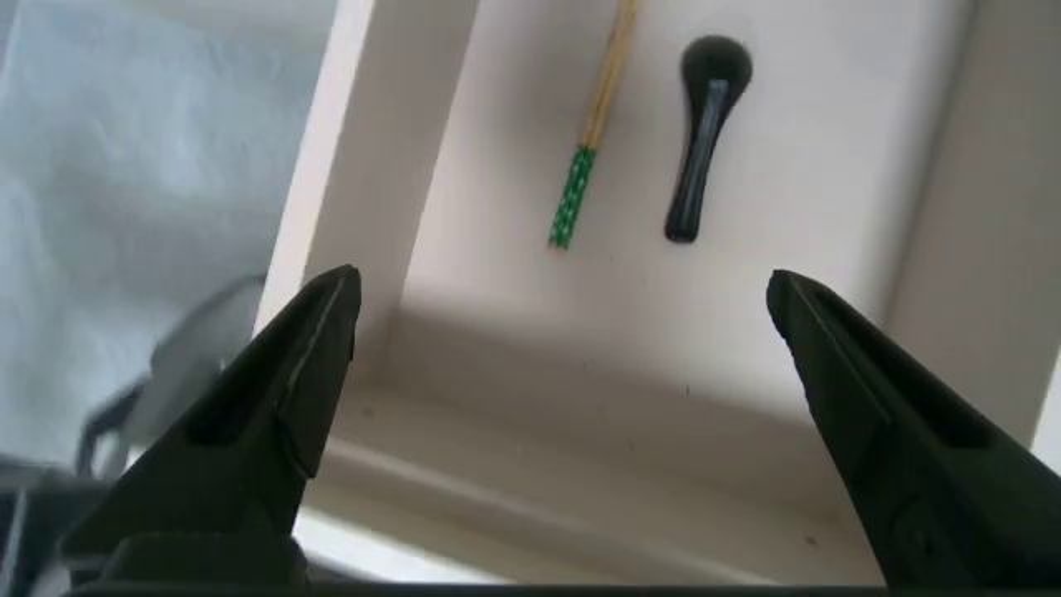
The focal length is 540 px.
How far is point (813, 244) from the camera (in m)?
0.38
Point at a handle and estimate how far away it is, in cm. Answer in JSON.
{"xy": [687, 206], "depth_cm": 38.1}
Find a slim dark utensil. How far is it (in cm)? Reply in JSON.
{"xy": [717, 60], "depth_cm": 37.2}
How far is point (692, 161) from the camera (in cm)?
37.9
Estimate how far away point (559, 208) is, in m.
0.40
